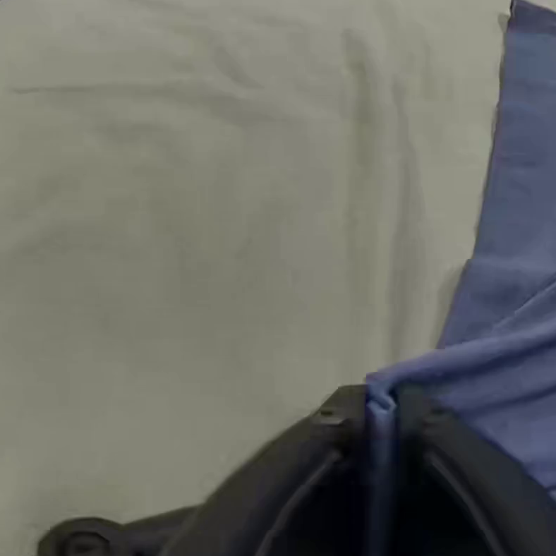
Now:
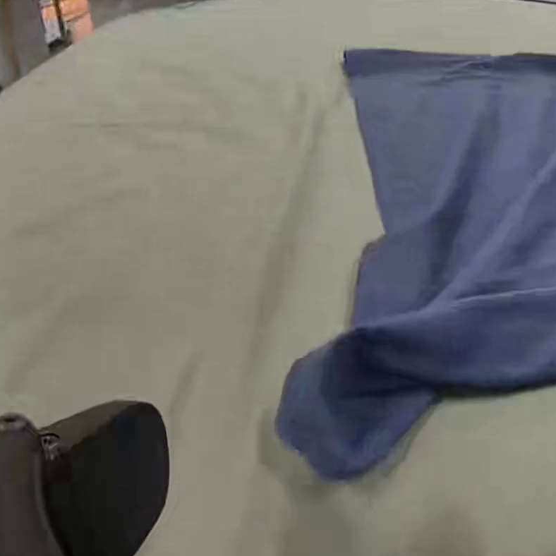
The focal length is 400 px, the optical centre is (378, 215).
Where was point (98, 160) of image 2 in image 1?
[49, 149]
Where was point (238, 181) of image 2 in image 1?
[286, 211]
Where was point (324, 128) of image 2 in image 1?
[404, 110]
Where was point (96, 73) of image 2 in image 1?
[60, 7]
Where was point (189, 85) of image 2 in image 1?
[182, 24]
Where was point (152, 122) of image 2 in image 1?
[129, 82]
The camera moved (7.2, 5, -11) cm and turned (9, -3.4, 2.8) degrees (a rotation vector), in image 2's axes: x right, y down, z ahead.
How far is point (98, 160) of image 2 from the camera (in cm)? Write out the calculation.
Same point in image 1: (49, 149)
Lens distortion: too large to triangulate
Depth ~ 30.5 cm
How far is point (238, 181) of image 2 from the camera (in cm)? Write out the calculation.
Same point in image 1: (286, 211)
Lens distortion: too large to triangulate
Depth ~ 27.4 cm
